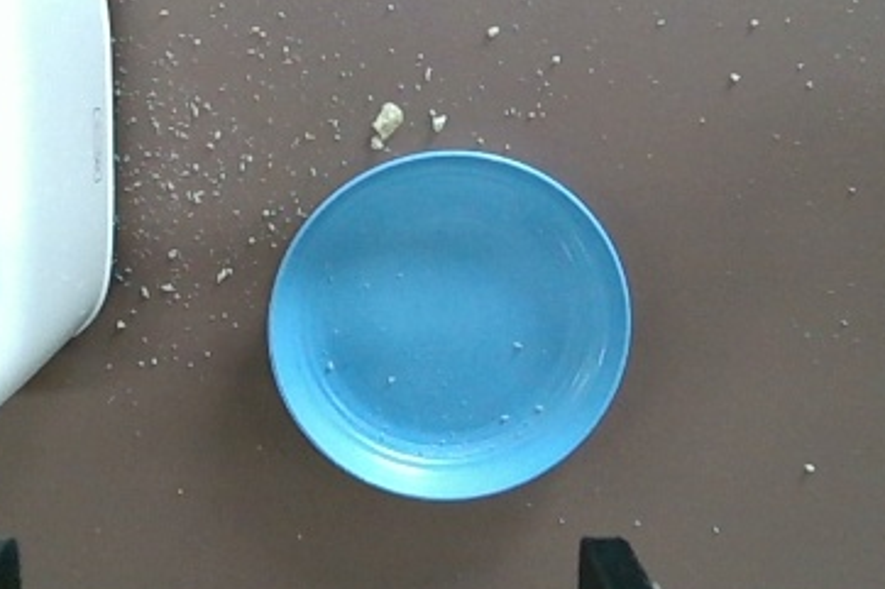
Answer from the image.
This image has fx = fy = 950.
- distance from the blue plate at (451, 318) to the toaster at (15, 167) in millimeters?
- 261 millimeters
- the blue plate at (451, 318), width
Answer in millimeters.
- 199 millimeters
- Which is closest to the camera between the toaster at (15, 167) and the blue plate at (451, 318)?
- The toaster
